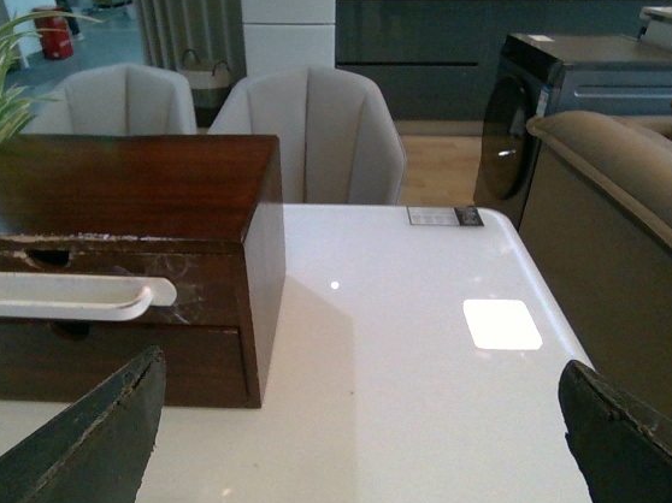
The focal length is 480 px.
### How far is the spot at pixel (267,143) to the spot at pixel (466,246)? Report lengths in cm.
Roughly 40.1 cm

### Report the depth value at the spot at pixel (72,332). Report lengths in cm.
Roughly 44.5 cm

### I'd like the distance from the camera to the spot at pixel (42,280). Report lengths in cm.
Roughly 40.6 cm

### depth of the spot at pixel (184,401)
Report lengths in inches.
Roughly 19.4 in

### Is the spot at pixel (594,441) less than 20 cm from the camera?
Yes

